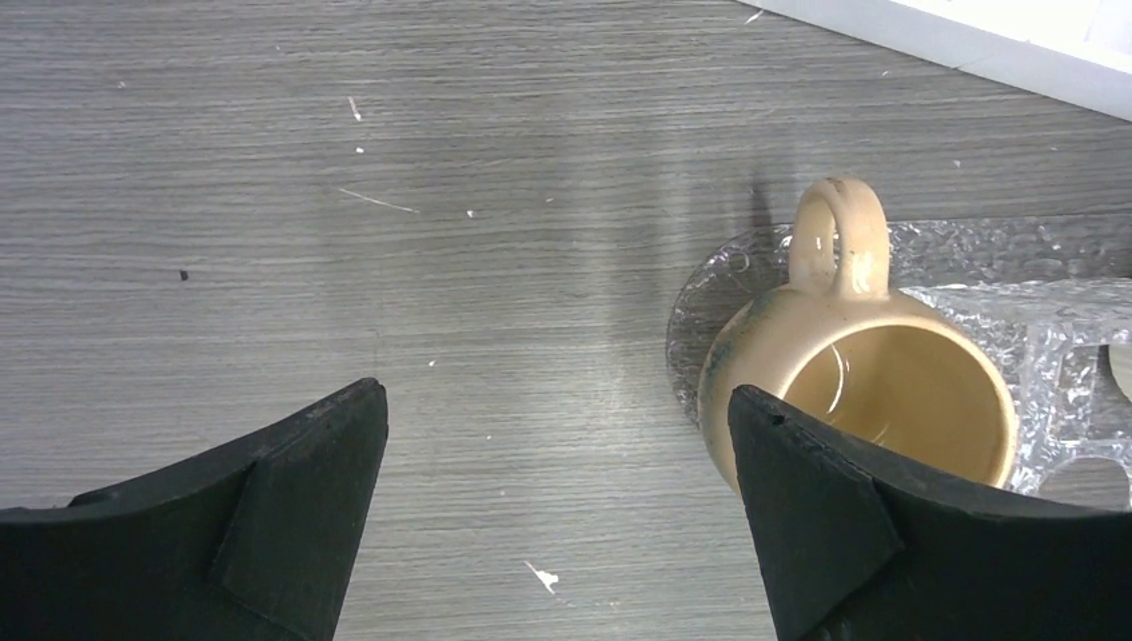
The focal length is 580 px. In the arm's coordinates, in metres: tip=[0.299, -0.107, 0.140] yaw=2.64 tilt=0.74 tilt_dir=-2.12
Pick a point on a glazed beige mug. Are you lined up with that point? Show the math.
Glazed beige mug: at (909, 379)
Where the gripper would land if lowered vertically: (550, 325)
Offset right in the picture ≈ 0.144 m
Offset up in the picture ≈ -0.015 m
Picture right, in the arm's axes = (cos(yaw), sin(yaw)) = (cos(2.64), sin(2.64)) = (-0.877, 0.481)
Picture up, in the arm's axes = (-sin(yaw), cos(yaw)) = (-0.481, -0.877)
Move = offset right * picture right + offset up * picture up = 0.144 * (-0.877, 0.481) + (-0.015) * (-0.481, -0.877) = (-0.119, 0.082) m
New position = tip + move = (0.299, -0.107) + (-0.119, 0.082) = (0.180, -0.025) m
Distance to move = sqrt((-0.119)^2 + 0.082^2) = 0.145 m
Lined up (within 0.02 m)? 0.145 >= 0.02, so no
